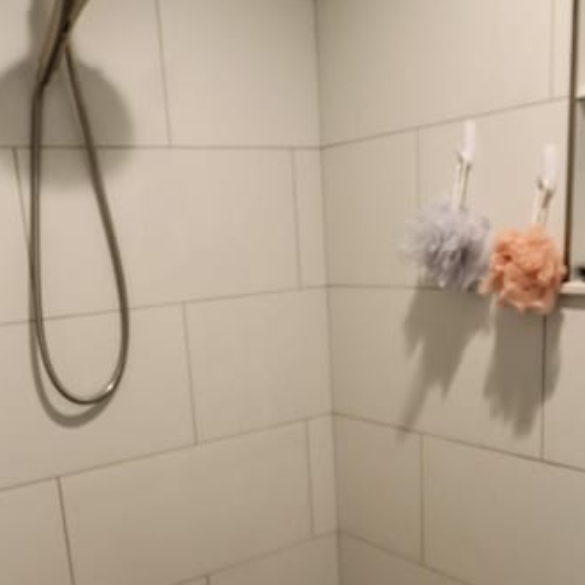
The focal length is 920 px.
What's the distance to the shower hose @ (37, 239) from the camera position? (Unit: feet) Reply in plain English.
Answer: Estimated at 4.8 ft.
